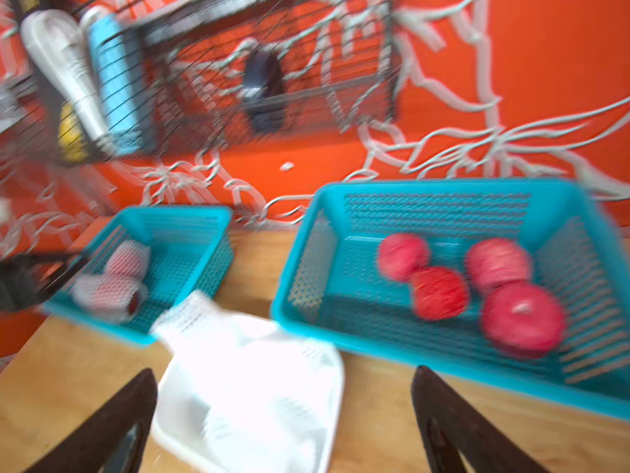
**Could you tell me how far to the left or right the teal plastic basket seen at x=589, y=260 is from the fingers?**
0.329 meters to the right, more or less.

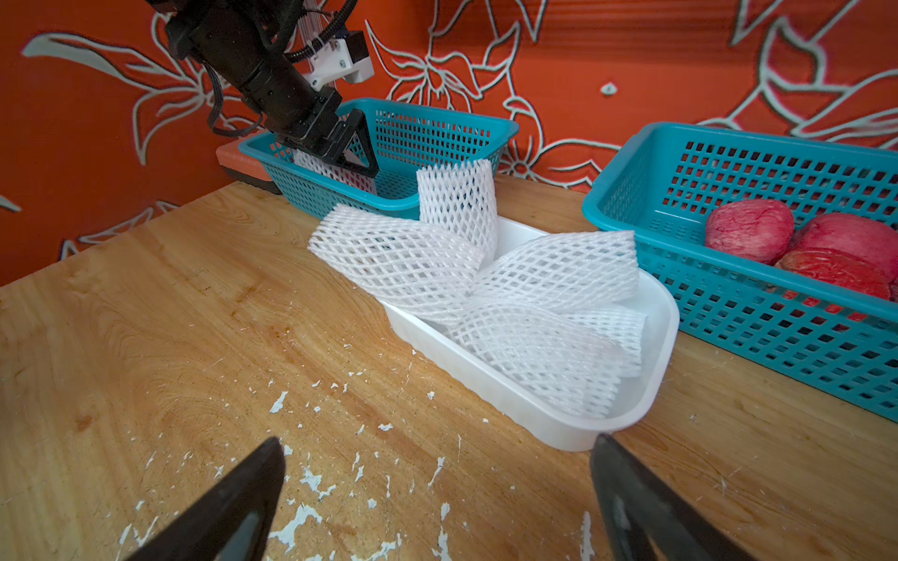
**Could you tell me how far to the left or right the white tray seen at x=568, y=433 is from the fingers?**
0.081 meters to the right, more or less.

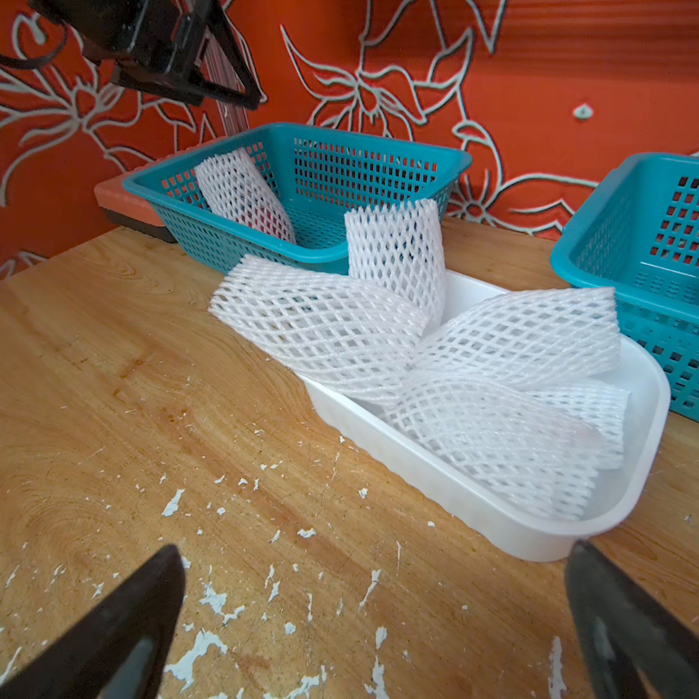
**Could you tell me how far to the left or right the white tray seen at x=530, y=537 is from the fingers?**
0.078 meters to the right, more or less.

